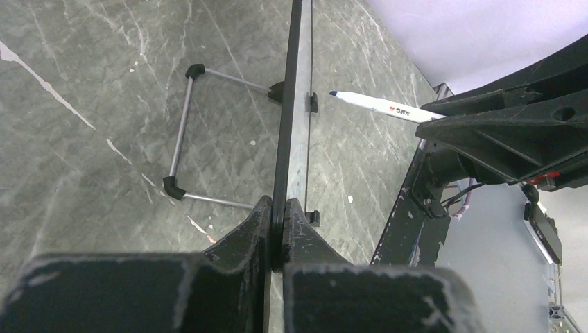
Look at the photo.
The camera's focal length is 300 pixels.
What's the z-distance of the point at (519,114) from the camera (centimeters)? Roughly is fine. 18 centimeters
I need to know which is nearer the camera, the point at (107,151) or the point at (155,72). the point at (107,151)
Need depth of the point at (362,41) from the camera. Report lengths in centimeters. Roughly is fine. 58 centimeters
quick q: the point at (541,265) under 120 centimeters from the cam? yes
